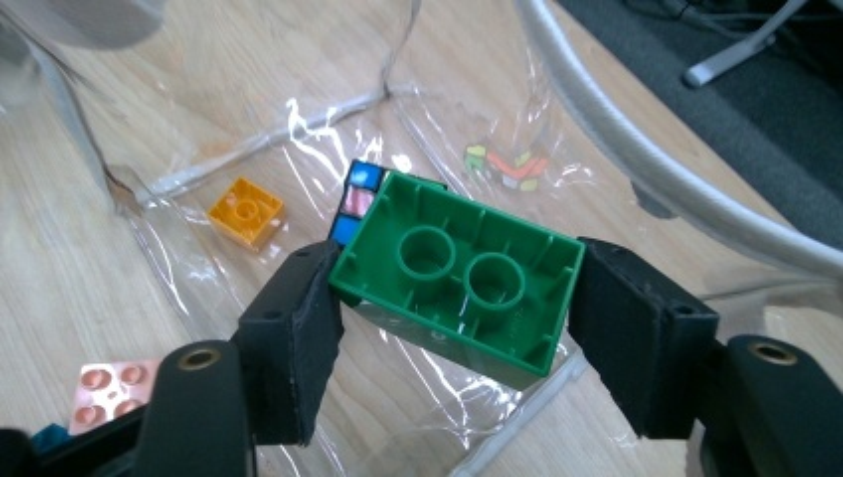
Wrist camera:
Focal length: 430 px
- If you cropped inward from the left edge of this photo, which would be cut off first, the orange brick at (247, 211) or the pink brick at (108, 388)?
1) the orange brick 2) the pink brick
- 2
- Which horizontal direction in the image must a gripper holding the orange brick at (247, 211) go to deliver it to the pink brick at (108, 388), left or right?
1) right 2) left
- 2
